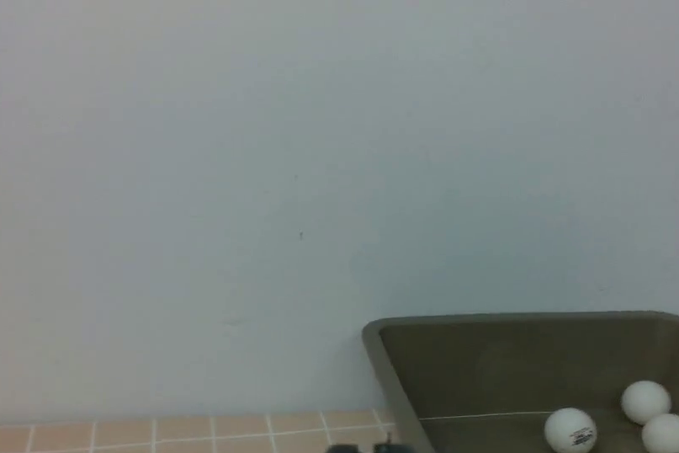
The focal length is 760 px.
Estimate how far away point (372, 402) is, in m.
0.69
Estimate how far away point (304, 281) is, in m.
0.63
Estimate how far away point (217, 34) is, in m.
0.54
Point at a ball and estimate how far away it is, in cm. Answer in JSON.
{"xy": [570, 430], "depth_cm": 60.6}
